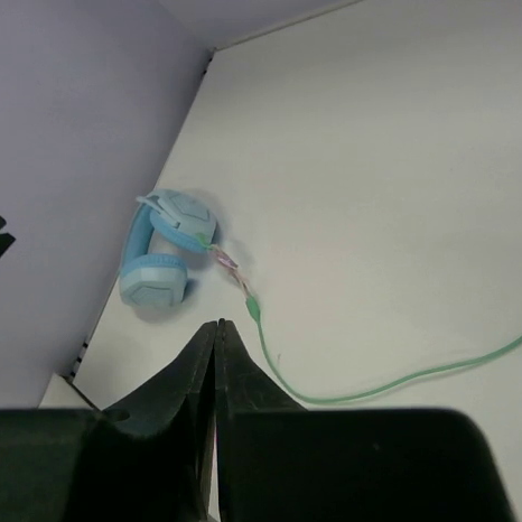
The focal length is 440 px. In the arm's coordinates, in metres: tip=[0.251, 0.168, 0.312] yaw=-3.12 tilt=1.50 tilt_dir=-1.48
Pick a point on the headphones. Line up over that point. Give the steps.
Headphones: at (154, 279)
Spot straight below the gripper: (489, 456)
Gap right in the picture: about -0.309 m
Gap up in the picture: about 0.248 m
Picture right, in the arm's axes = (cos(yaw), sin(yaw)) = (cos(-3.12), sin(-3.12)) = (-1.000, -0.022)
Picture up, in the arm's axes = (-sin(yaw), cos(yaw)) = (0.022, -1.000)
Move = gap right * picture right + gap up * picture up = -0.309 * (-1.000, -0.022) + 0.248 * (0.022, -1.000) = (0.314, -0.241) m
New position = tip + move = (0.251, 0.168) + (0.314, -0.241) = (0.565, -0.073) m
Length of the move = sqrt(0.314^2 + (-0.241)^2) = 0.396 m
Lined up before moving (within 0.02 m)? 0.396 >= 0.02, so no
